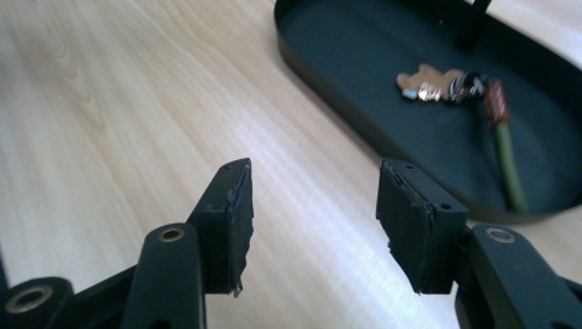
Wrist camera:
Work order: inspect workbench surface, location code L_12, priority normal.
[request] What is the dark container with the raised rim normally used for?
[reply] It is normally used for holding or carrying small items so they stay together.
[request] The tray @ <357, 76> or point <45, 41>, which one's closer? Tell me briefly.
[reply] The tray @ <357, 76>, it seems.
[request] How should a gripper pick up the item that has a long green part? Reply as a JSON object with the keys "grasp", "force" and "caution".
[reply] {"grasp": "close the jaws across the green part", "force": "gentle", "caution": "lift slowly, as the pieces at the other end may dangle or catch on the rim"}
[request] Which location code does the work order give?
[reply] The work order gives the location code L_12.
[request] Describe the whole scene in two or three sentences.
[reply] Two black gripper jaws are held open above a light wood-grain surface. At the upper right is a dark tray with a raised rim, holding a small item with a brown figure-shaped piece, shiny metallic bits, a reddish section and a long green part.
